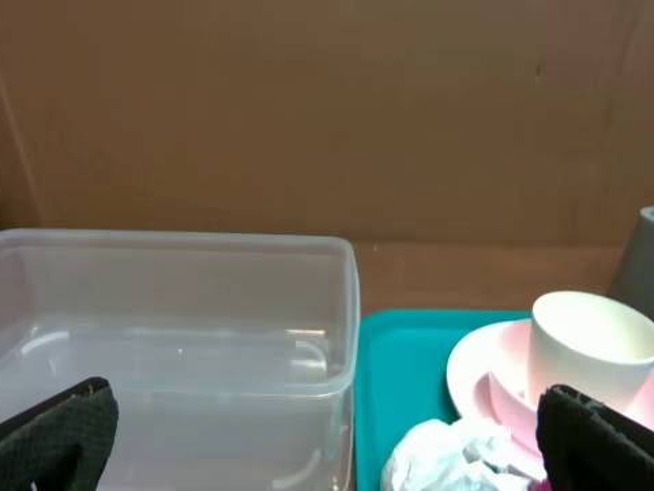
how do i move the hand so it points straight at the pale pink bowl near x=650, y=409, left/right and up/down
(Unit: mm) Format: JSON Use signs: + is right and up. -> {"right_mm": 212, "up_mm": -152}
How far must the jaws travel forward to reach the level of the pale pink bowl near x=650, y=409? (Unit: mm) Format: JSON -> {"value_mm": 142}
